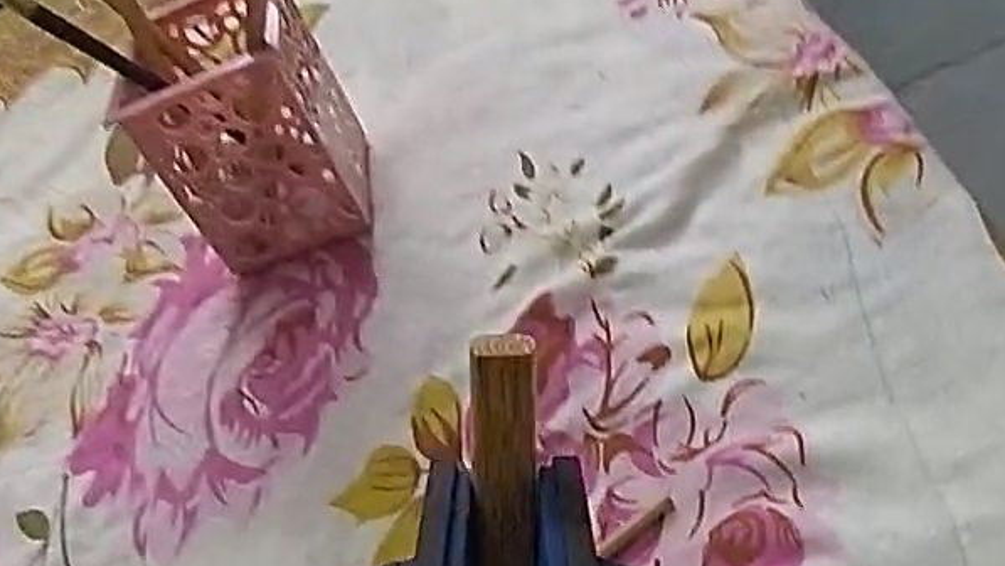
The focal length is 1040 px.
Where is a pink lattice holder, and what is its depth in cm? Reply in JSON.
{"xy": [256, 142], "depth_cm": 40.4}
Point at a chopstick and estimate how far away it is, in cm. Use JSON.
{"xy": [61, 27], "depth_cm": 38.2}
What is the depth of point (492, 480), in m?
0.119
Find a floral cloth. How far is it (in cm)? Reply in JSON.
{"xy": [79, 462], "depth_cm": 40.4}
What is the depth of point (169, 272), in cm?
46.9
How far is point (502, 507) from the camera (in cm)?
11.9
